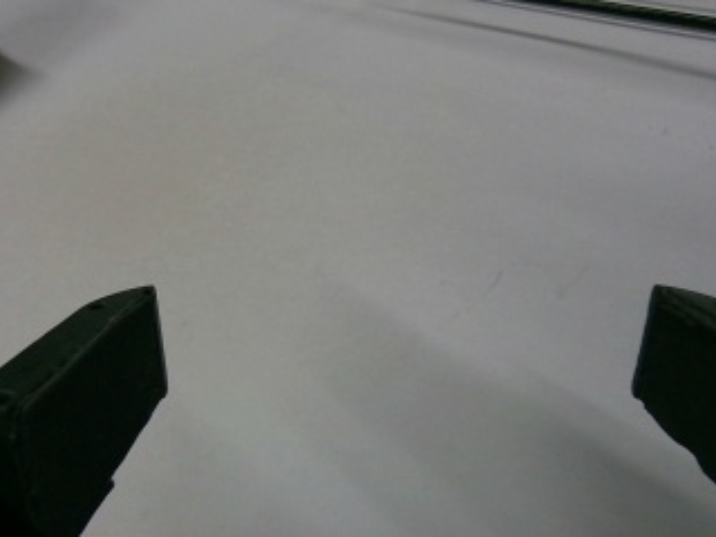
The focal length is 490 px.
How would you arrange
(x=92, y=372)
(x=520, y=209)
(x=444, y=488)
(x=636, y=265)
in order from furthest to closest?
(x=520, y=209) > (x=636, y=265) > (x=444, y=488) > (x=92, y=372)

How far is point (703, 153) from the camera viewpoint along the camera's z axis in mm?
159

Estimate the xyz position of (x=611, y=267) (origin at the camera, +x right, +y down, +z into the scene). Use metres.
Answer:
(0.075, 0.000, 0.143)

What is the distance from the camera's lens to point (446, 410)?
0.430 ft

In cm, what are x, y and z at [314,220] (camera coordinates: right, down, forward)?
(-1.6, -1.8, 18.4)

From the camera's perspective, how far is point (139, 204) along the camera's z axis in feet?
0.710

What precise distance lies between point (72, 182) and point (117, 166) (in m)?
0.025

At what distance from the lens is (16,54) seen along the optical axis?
360 millimetres

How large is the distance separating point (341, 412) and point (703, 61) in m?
0.185

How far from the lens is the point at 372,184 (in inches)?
7.38

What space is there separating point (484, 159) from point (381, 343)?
0.082 m

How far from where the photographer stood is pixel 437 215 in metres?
0.171

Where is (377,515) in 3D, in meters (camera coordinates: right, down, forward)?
(0.005, 0.061, 0.120)

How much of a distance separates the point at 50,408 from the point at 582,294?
0.132m

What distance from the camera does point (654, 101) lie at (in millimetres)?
177

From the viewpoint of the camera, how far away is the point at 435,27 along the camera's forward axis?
24.0cm

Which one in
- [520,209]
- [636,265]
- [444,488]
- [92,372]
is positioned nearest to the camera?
[92,372]

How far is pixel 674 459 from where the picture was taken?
112 mm

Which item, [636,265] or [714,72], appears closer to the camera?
[636,265]

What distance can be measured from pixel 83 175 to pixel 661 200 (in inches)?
9.85

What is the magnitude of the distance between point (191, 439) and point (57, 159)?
192 mm

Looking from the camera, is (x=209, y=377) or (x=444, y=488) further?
(x=209, y=377)

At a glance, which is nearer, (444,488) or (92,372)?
(92,372)
